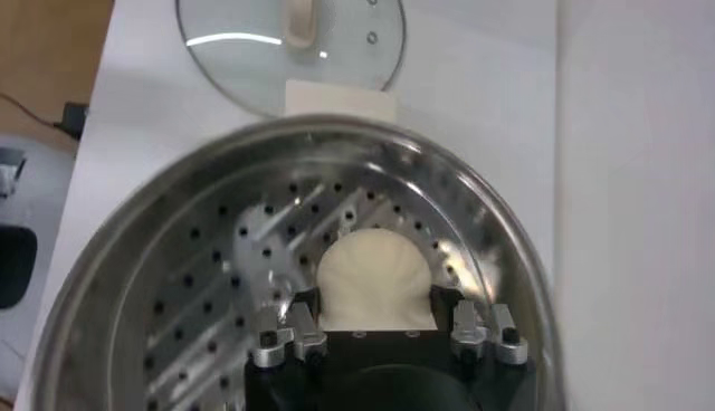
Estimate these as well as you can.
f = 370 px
0.1 meters — is the steamed baozi located at [374, 268] closer than that to the camera?
Answer: No.
From where this photo was taken, how far away is the point at [378, 382]?
Answer: 0.131 meters.
Measure the straight-line distance from the point at [78, 313] to the steamed baozi located at [374, 268].
Answer: 0.160 meters.
distance from camera to the point at [676, 270]?
Answer: 0.376 meters.
Which sits in front relative to the camera, the point at [78, 313] or the point at [255, 231]?
Answer: The point at [78, 313].
For this image, determine the depth of the point at [153, 333].
Answer: 0.246 meters.
Could you estimate how far the point at [404, 40] is from the camera?
Answer: 0.494 meters.
